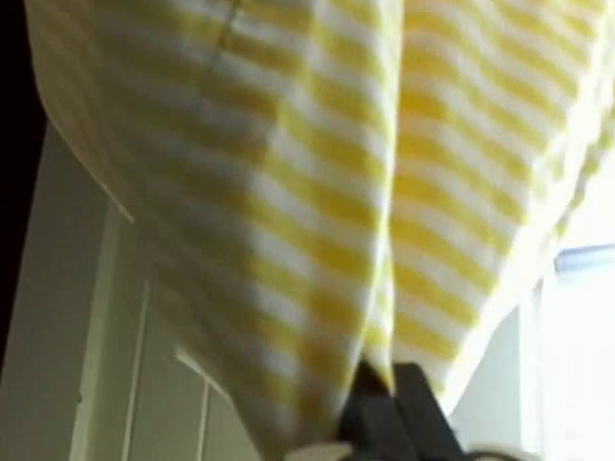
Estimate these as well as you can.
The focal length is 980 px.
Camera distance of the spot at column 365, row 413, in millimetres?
147 mm
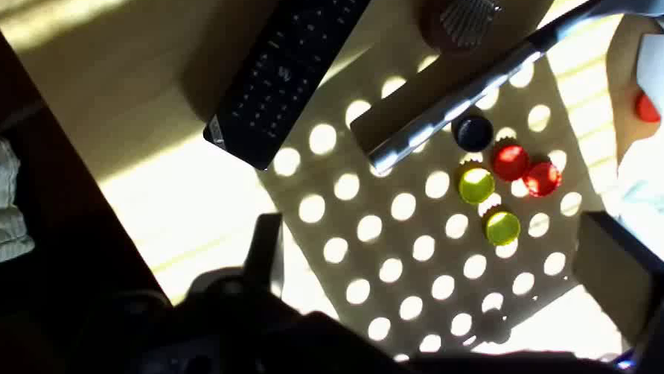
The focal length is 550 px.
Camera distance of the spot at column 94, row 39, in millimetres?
382 mm
